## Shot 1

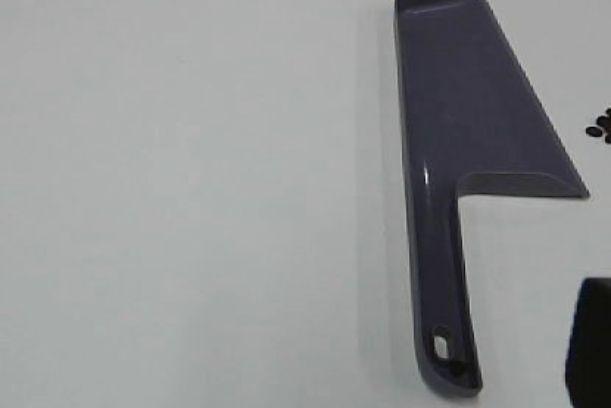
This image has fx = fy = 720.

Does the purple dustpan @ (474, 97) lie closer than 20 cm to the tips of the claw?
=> Nope
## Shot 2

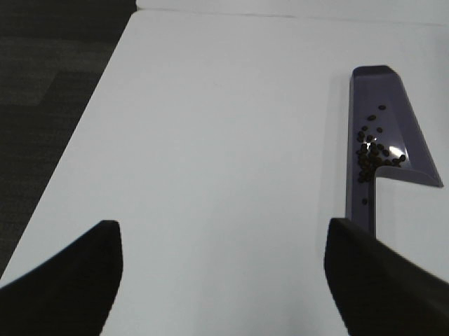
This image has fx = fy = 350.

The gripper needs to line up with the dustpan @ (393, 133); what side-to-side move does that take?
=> 23.7 cm right
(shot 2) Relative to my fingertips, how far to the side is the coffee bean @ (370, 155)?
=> 19.6 cm right
